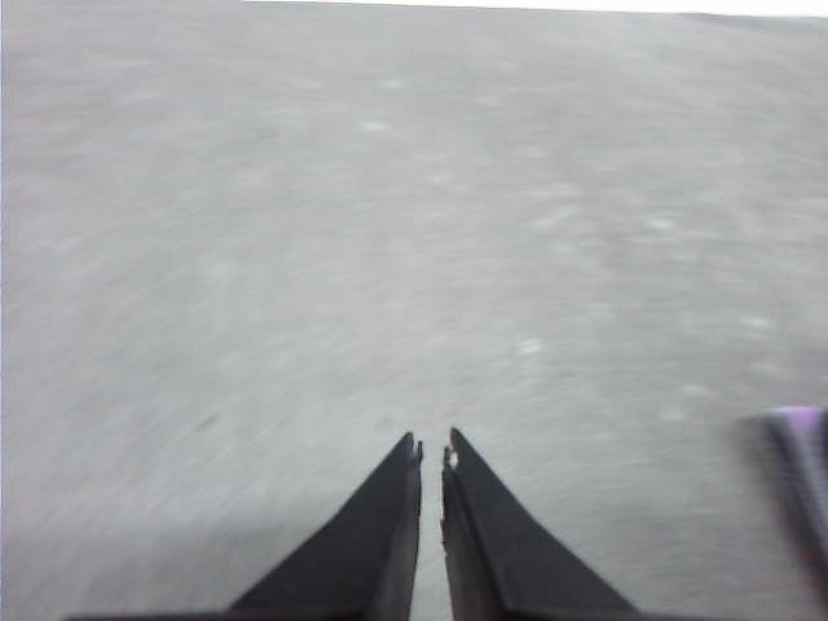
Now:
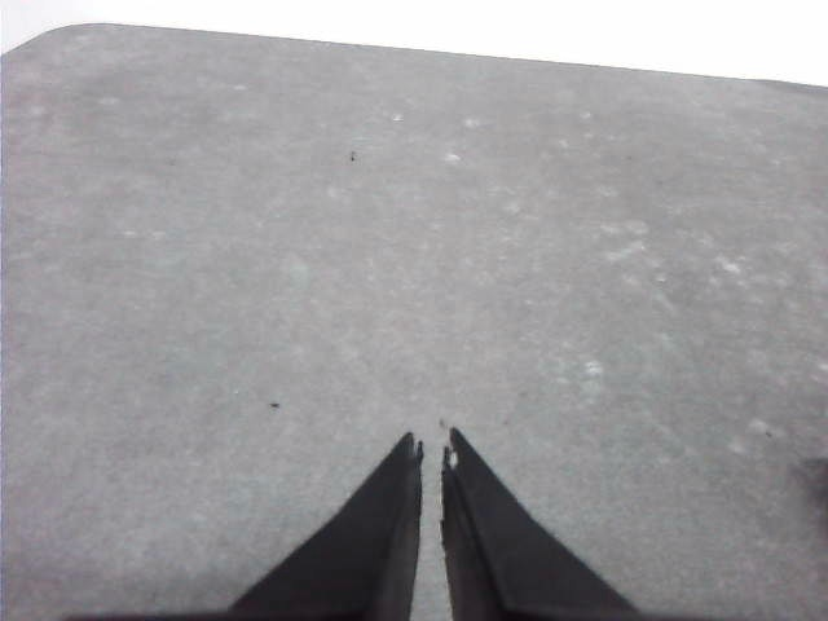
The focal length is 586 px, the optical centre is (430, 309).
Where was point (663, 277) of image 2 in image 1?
[594, 242]
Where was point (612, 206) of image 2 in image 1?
[541, 167]
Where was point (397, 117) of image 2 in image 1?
[312, 83]
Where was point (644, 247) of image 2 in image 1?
[574, 211]
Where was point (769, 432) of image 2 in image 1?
[702, 396]
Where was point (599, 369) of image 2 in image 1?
[538, 346]
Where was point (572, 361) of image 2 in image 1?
[510, 341]
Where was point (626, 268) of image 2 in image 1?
[559, 235]
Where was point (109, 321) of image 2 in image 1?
[16, 352]
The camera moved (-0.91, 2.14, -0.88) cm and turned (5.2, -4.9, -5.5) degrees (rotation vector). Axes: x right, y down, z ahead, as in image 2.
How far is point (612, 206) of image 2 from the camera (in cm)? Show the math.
Same point in image 1: (541, 167)
Lens distortion: small
Without the rotation = (541, 167) rotated by (-5.2, 4.9, 5.5) degrees = (602, 233)
Parallax in y = 233 − 206 = 27 px
Pixels from centre = 233 − 309 = -76 px
Depth = (focal length × move down − pixels from centre × move ahead) / parallax = (586 × 2.14 − (-76) × (-0.88)) / 27 = (1254.04 − 66.88) / 27 = 1187.16 / 27 = 44.0 cm
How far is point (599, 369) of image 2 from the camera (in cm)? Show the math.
Same point in image 1: (538, 346)
Lens distortion: small
Without the rotation = (538, 346) rotated by (-5.2, 4.9, 5.5) degrees = (585, 414)
Parallax in y = 414 − 369 = 45 px
Pixels from centre = 414 − 309 = 105 px
Depth = (focal length × move down − pixels from centre × move ahead) / parallax = (586 × 2.14 − 105 × (-0.88)) / 45 = (1254.04 − (-92.4)) / 45 = 1346.44 / 45 = 29.9 cm
